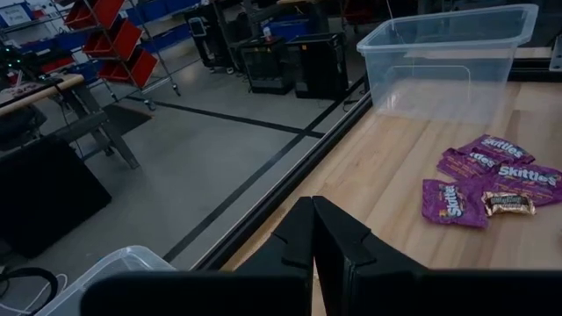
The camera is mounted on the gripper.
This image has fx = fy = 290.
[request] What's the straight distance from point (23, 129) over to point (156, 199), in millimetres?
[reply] They're about 1662 mm apart.
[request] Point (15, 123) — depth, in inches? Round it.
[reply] Its depth is about 99 in.
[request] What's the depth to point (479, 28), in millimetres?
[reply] Maybe 521 mm.
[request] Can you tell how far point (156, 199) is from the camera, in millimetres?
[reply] Close to 2031 mm.
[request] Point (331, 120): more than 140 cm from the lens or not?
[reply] Yes
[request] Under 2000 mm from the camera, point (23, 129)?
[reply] No
